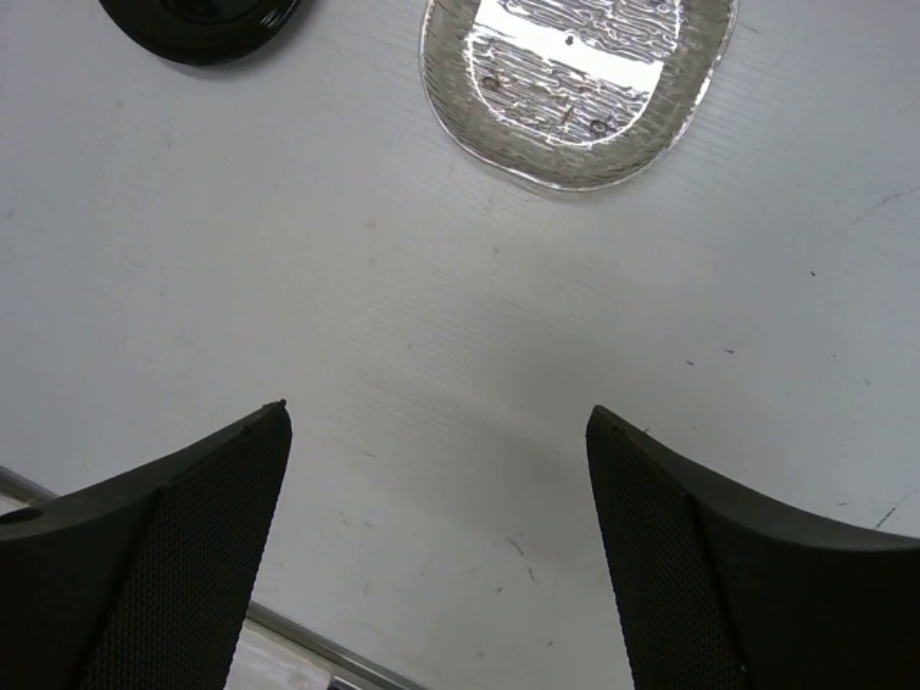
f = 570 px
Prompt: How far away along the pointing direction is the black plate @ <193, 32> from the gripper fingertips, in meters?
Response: 0.262 m.

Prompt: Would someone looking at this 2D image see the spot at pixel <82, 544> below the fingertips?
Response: Yes.

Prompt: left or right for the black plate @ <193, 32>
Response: Left.

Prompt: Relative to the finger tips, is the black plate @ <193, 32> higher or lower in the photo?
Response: Higher.

